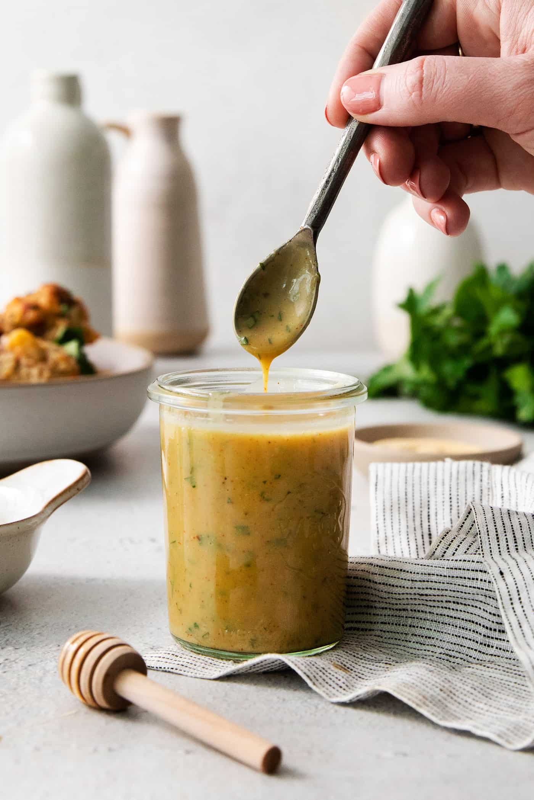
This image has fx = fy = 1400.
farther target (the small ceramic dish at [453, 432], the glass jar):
the small ceramic dish
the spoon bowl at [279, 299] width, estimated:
0.03 m
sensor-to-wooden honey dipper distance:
0.42 m
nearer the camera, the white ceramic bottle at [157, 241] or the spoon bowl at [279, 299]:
the spoon bowl
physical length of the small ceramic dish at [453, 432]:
0.08 m
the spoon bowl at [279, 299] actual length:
0.05 m
